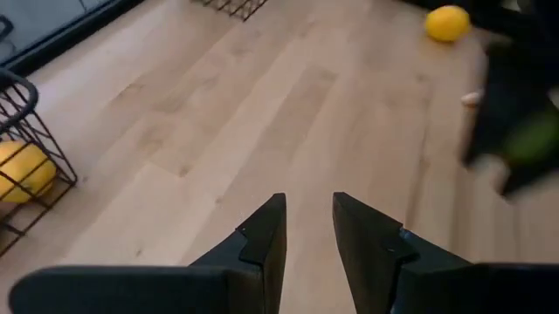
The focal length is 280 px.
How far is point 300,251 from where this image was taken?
27.6cm

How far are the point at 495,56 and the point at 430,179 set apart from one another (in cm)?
19.6

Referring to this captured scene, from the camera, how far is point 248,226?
0.251 feet

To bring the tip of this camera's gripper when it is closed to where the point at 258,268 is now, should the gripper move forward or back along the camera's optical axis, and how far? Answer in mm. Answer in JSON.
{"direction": "back", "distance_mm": 51}

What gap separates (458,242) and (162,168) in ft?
1.075

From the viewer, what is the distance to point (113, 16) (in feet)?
1.406

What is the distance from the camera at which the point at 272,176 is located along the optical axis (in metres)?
0.317

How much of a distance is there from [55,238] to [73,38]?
28.8 centimetres

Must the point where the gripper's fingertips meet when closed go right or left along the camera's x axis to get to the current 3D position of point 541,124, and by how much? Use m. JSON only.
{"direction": "right", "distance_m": 0.154}

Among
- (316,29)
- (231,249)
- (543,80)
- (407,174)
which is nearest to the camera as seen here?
(231,249)

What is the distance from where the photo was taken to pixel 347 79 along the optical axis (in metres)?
0.418

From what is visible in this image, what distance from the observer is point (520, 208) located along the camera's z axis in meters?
0.330

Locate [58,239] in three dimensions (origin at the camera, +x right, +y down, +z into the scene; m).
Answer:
(-0.205, 0.073, 0.257)

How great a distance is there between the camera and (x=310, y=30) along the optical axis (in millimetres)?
473

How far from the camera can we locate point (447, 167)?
35.1 cm

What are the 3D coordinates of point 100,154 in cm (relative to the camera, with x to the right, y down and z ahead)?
(-19.9, -0.6, 30.7)

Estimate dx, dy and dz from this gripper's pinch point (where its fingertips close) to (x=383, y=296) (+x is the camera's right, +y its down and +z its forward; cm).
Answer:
(1.3, 1.2, -4.5)

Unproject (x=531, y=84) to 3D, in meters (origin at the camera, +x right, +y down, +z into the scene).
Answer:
(0.139, -0.042, 0.155)

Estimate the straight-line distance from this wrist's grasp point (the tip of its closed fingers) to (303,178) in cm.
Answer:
21.1

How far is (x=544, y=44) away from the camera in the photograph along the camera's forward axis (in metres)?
0.138

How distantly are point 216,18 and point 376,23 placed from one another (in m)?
0.284

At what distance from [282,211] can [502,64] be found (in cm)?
17.0

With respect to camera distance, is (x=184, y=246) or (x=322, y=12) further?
(x=322, y=12)

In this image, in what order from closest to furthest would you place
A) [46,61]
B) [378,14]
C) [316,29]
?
[46,61], [316,29], [378,14]

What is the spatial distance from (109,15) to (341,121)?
1.251 feet

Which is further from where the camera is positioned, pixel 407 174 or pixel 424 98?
pixel 424 98

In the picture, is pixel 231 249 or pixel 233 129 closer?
pixel 231 249
